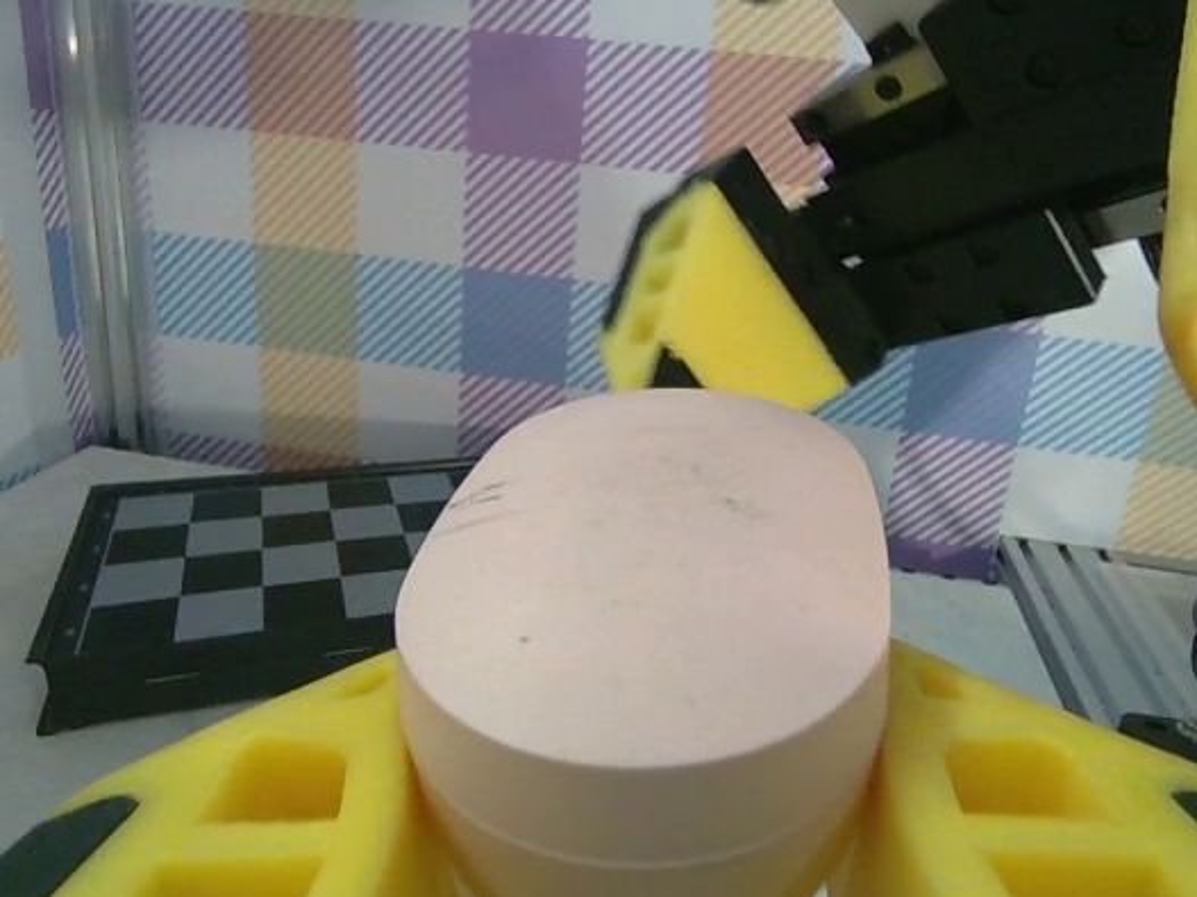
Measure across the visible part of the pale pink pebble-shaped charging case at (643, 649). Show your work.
True size ≈ 3.4 cm
Edge pixels: (398, 649), (886, 649)
Apparent size = 886 - 398 = 488 px
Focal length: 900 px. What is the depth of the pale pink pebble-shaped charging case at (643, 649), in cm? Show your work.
Distance = focal length · true size / apparent size = 900 · 3.4 / 488 = 6.3 cm
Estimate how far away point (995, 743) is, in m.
0.07
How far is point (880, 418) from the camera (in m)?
0.68
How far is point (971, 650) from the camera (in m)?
0.54
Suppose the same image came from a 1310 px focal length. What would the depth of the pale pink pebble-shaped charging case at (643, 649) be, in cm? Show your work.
Distance = focal length · true size / apparent size = 1310 · 3.4 / 488 = 9.1 cm
